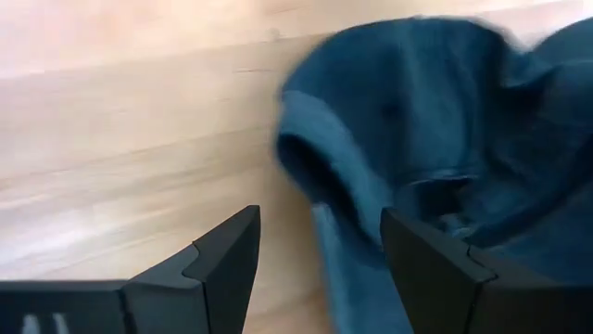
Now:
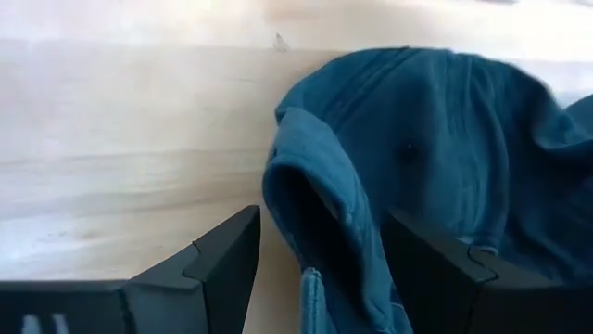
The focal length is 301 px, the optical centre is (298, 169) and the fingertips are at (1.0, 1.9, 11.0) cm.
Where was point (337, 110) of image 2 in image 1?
[330, 83]
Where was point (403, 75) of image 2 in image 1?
[380, 45]
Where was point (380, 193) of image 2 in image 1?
[374, 145]
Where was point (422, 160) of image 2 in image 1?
[405, 113]
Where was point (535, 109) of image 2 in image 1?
[497, 54]
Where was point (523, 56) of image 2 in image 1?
[491, 8]
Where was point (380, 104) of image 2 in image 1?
[365, 72]
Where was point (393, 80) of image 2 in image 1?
[373, 50]
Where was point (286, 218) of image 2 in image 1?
[293, 172]
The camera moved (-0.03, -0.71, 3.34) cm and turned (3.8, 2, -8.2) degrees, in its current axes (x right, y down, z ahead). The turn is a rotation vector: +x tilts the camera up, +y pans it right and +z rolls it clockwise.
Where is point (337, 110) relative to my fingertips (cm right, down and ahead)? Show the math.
In image 1: (330, 83)
Lens distortion: small
Without the rotation = (330, 83) rotated by (-3.8, -2, 8.2) degrees = (329, 109)
Disparity in x = 329 − 337 = -8 px, too small to triangulate
Depth ≈ 15.0 cm
Right of the camera = (x − centre x) × depth ÷ focal length = (337 − 298) × 15.0 ÷ 301 = 1.9 cm
Down from the camera = (y − centre y) × depth ÷ focal length = (110 − 169) × 15.0 ÷ 301 = -2.9 cm
From the fingertips = (right, down, depth) − fingertips = (1.9, -2.9, 15.0) − (1.0, 1.9, 11.0) = (0.9, -4.8, 4.0) cm
Between the fingers? no
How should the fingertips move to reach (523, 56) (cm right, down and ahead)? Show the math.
In image 1: (491, 8)
Lens distortion: small
Without the rotation = (491, 8) rotated by (-3.8, -2, 8.2) degrees = (490, 63)
Disparity in x = 490 − 523 = -33 px
Pixels from centre = 490 − 298 = 192 px
Depth = (focal length × move right − pixels from centre × move ahead) ÷ disparity = (301 × (-0.03) − 192 × 3.34) ÷ (-33) = (-9.03 − 641.28) ÷ (-33) = -650.31 ÷ (-33) = 19.7 cm
Right of the camera ≈ 15.0 cm
Down from the camera ≈ -7.5 cm
From the fingertips = (right, down, depth) − fingertips = (15.0, -7.5, 19.7) − (1.0, 1.9, 11.0) = (14.0, -9.4, 8.7) cm
Between the fingers? no
